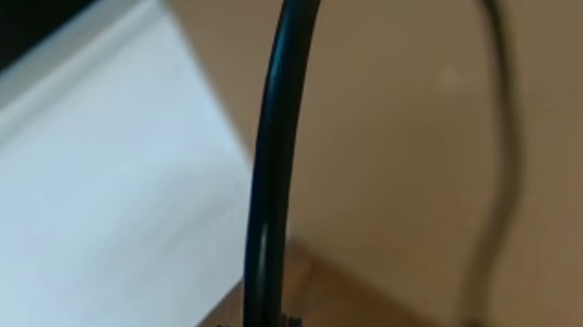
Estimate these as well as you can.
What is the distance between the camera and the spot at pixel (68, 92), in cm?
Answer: I'd say 51.6 cm.
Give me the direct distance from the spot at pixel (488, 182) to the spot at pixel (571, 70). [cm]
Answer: About 12.6 cm.
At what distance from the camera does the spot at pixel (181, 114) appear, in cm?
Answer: 61.3 cm, roughly.
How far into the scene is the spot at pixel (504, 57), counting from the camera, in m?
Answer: 0.308 m, roughly.
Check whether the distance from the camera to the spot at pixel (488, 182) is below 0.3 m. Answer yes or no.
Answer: No.
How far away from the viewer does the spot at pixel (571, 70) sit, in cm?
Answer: I'd estimate 28.8 cm.
